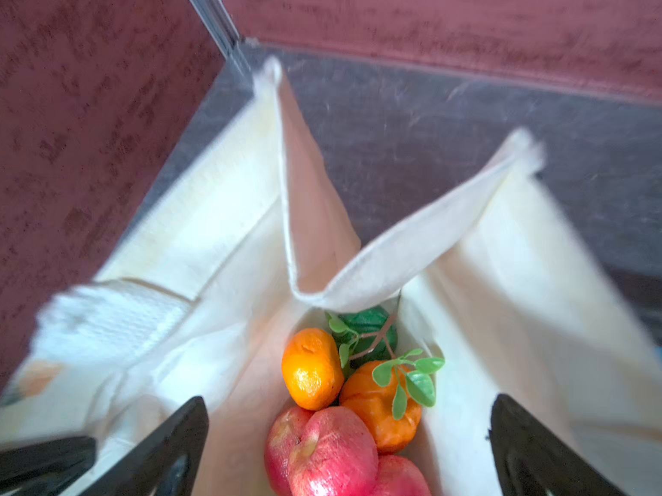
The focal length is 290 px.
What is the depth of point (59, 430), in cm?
11.4
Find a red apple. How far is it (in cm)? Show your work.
Pixel: (333, 460)
Edge pixels: (288, 460), (377, 460)
Span in pixels = 377 - 288 = 89 px
True span ≈ 5.8 cm
Distance = focal length × true span / span in pixels = 290 × 5.8 / 89 = 18.9 cm
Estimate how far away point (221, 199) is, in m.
0.10
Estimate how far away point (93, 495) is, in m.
0.06
